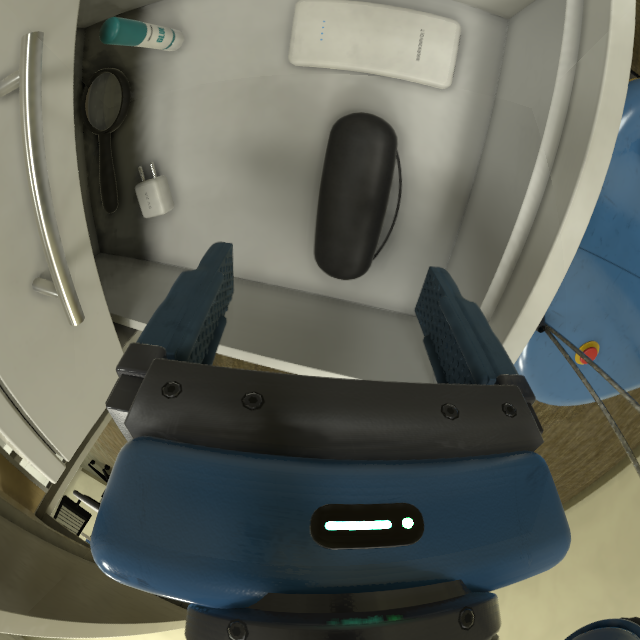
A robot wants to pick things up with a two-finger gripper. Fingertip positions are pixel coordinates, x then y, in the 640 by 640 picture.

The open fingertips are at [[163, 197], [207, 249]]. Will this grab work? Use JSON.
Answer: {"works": false, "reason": "finger_hits_object"}

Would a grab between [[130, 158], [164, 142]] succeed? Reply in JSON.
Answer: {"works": false, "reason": "misses"}

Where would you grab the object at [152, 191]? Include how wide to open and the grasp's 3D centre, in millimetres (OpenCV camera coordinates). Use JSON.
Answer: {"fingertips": [[140, 167], [180, 221]], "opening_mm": 84, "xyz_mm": [-184, -145, 308]}

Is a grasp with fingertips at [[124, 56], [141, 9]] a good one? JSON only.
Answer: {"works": true}

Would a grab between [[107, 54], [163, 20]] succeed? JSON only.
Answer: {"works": true}

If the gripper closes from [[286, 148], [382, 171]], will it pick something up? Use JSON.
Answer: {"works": false, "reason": "finger_hits_object"}

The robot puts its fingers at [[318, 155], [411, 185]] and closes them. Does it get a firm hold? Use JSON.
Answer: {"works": true}

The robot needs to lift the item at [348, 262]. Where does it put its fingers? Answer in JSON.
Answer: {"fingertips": [[312, 188], [408, 207]]}

